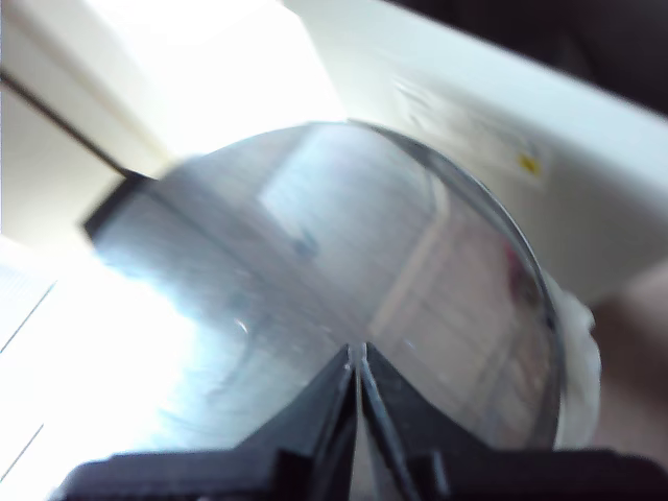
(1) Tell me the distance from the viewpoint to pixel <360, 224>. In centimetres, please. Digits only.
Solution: 23.7
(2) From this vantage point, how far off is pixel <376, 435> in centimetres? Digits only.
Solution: 10.3
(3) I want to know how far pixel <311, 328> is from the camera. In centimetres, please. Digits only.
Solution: 21.8
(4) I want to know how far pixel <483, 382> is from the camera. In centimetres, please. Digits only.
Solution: 20.7
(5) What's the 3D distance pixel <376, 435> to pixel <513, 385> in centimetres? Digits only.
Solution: 12.4
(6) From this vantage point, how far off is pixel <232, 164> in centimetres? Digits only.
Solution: 25.4
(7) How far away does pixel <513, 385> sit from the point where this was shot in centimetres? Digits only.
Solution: 20.6
